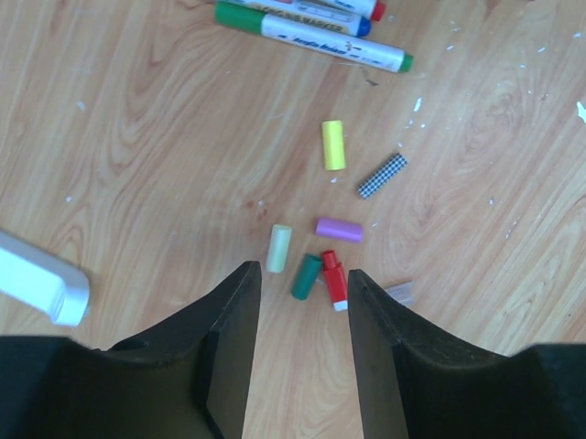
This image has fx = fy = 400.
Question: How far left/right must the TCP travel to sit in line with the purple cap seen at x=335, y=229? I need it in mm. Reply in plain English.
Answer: About 20 millimetres to the right.

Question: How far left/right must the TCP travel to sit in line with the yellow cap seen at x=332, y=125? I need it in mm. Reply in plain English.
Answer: About 16 millimetres to the right.

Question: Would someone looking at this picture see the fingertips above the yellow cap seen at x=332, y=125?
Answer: No.

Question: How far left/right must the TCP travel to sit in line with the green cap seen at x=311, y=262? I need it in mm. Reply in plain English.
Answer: About 5 millimetres to the right.

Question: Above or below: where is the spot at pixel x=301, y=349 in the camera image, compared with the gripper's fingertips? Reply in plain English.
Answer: The spot at pixel x=301, y=349 appears below the gripper's fingertips in the camera image.

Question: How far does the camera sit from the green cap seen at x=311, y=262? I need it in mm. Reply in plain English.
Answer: About 261 millimetres.

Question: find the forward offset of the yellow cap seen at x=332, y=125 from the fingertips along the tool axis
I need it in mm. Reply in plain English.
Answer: Around 121 millimetres forward.

